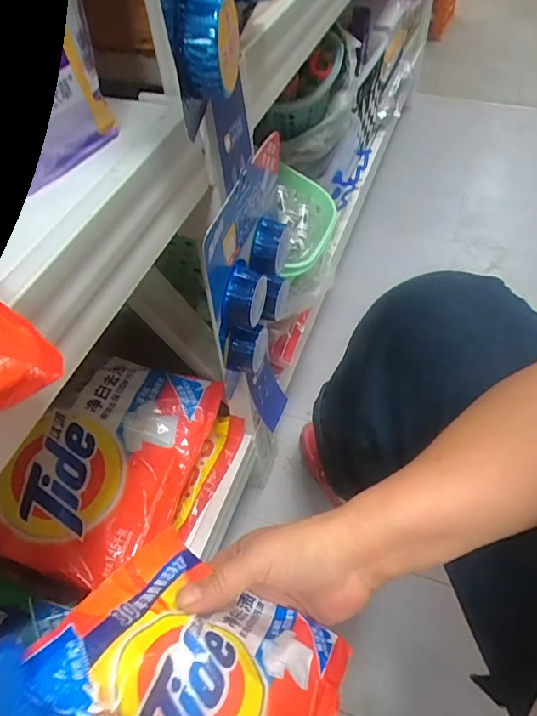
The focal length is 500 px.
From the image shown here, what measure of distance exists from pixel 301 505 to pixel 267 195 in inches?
21.54

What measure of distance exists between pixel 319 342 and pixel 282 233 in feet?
1.587

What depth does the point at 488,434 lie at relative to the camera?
312 millimetres

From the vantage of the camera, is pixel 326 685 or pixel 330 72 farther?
pixel 330 72

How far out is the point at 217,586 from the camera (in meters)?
0.307

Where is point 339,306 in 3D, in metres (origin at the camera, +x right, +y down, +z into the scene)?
(0.145, -0.105, 1.010)

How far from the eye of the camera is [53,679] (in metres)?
0.244

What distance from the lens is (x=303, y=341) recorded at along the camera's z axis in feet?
2.494

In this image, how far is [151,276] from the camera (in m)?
0.571

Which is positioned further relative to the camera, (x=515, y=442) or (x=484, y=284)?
(x=484, y=284)

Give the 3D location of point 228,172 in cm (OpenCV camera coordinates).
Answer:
(-3.1, -14.4, 38.8)

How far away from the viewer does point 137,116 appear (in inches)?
13.50

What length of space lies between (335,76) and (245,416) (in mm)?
502

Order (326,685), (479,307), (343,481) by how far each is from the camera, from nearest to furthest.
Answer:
(326,685) → (479,307) → (343,481)

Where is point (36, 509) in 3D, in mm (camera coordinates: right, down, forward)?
(-239, 157, 512)

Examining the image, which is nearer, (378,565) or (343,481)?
(378,565)

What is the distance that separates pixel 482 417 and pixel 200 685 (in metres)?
0.234

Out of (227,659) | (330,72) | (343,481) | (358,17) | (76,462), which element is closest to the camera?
(227,659)

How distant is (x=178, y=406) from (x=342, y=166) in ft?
1.731

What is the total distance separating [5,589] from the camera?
0.491 meters

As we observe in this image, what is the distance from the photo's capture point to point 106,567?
49.4 centimetres

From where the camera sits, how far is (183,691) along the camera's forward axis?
0.862 feet

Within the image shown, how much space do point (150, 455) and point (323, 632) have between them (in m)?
0.288
